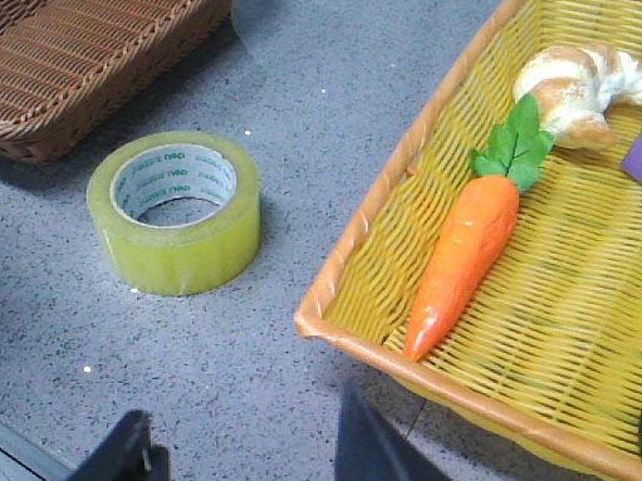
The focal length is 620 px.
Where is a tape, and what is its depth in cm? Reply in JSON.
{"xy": [194, 258], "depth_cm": 37.7}
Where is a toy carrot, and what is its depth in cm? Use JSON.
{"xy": [479, 226], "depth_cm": 36.8}
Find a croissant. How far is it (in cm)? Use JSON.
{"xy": [573, 82], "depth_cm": 42.2}
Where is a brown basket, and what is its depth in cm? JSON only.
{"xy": [15, 73], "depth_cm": 56.1}
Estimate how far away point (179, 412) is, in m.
0.35
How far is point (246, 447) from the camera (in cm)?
33.1
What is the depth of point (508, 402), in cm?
33.2
